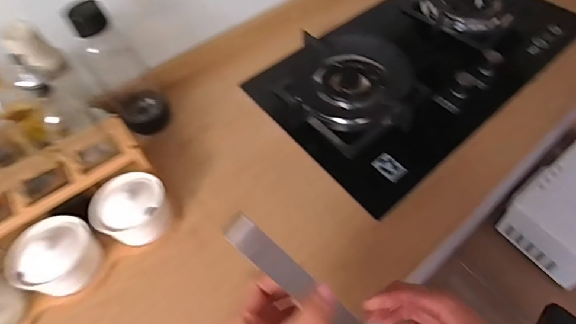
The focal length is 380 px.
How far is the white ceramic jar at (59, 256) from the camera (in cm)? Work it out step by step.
Edge pixels: (5, 256), (103, 256)
Actual span ≈ 13.8 cm
Span in pixels = 103 - 5 = 98 px
Distance = focal length × actual span / span in pixels = 380 × 13.8 / 98 = 53.5 cm
